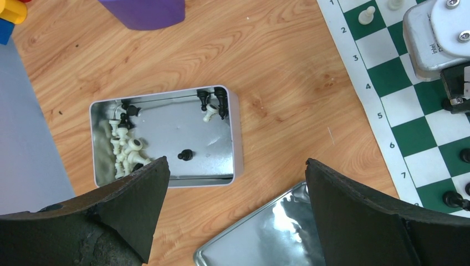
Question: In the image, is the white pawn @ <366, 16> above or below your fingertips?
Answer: Above

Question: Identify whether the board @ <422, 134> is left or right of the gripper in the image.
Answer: right

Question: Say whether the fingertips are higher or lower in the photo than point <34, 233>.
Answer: Higher

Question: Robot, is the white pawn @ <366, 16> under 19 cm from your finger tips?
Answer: No

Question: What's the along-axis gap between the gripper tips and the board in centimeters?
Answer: 9.1

